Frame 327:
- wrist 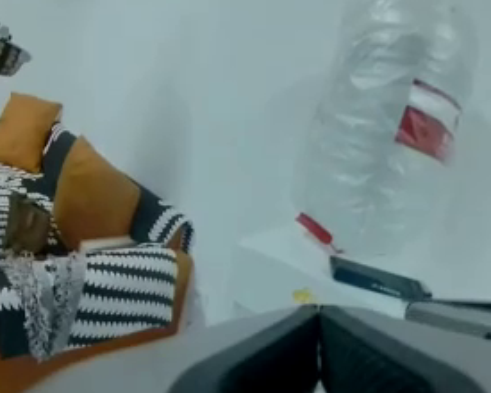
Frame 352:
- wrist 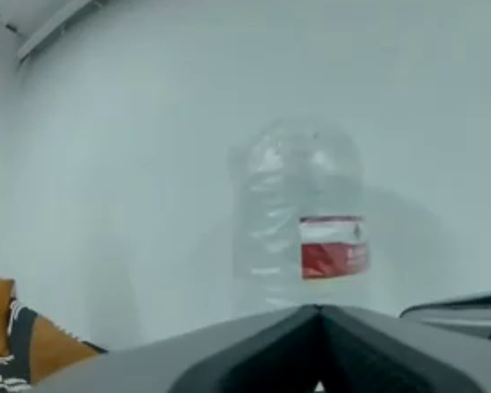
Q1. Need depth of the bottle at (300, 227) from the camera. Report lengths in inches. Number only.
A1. 16.4

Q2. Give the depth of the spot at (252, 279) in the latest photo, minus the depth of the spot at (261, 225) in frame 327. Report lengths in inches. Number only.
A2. -14.2

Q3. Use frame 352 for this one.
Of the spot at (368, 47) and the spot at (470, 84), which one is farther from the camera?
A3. spot at (368, 47)

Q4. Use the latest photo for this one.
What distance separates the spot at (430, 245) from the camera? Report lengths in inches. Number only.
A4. 21.1

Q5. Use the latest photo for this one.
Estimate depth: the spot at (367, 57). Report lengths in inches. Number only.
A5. 27.2

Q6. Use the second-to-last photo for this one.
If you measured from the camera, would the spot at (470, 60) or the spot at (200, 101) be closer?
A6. spot at (470, 60)

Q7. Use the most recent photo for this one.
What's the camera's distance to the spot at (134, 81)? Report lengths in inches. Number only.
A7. 48.8

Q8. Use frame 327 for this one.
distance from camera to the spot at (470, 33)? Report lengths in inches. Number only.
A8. 11.9

